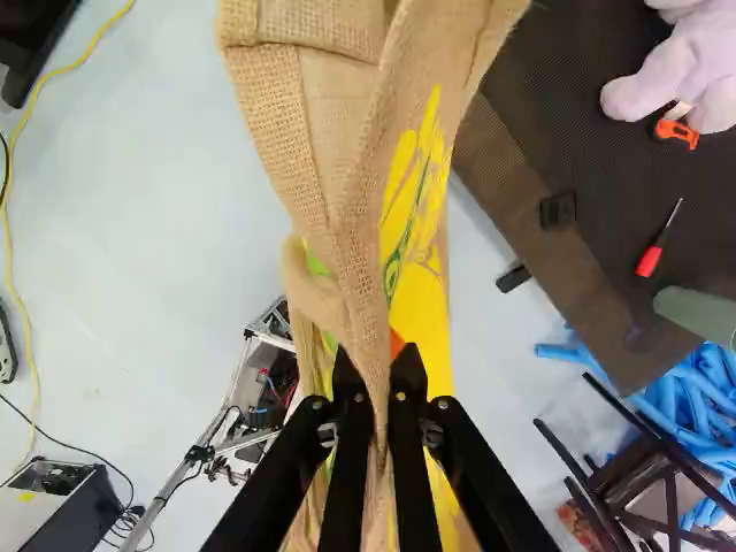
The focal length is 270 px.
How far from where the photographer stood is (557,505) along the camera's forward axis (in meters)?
1.692

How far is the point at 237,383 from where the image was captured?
786mm

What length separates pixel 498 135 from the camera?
50.7 cm

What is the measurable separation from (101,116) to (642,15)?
169.3 centimetres

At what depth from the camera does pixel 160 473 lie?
157.9cm

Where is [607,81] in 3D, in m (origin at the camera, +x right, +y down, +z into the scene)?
(0.406, -0.368, 0.477)

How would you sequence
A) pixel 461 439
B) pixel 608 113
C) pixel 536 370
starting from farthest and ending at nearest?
pixel 536 370, pixel 608 113, pixel 461 439

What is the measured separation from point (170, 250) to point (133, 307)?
0.359 m

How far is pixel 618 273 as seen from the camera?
1.917 feet

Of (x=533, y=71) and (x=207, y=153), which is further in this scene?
(x=207, y=153)

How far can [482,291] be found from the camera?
126.8 cm

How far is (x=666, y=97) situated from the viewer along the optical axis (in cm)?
42.0

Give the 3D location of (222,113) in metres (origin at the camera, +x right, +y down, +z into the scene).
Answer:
(-0.609, -0.677, 1.057)

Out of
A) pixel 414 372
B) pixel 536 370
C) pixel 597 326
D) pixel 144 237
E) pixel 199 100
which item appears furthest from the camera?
pixel 536 370

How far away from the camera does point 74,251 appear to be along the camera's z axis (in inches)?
47.40

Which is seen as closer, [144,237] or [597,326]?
[597,326]

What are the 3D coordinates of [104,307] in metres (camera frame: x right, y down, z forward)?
(-1.309, 0.094, 1.283)

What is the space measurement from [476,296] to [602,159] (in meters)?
0.810

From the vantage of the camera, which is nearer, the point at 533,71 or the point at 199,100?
the point at 533,71

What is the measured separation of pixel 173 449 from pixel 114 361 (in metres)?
0.588

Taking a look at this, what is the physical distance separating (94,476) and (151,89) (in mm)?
2061

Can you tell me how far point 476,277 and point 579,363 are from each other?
72.1cm

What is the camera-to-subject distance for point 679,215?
54.6 cm
